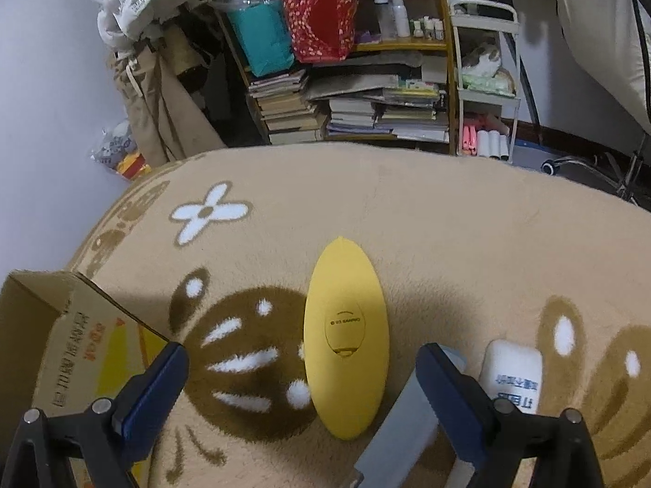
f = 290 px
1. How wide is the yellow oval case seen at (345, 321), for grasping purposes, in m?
0.06
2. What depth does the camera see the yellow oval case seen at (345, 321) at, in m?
0.18
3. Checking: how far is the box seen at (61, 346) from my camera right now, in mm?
108
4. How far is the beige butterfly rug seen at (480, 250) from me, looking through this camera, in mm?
192
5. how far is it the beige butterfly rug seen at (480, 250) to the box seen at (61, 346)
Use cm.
28
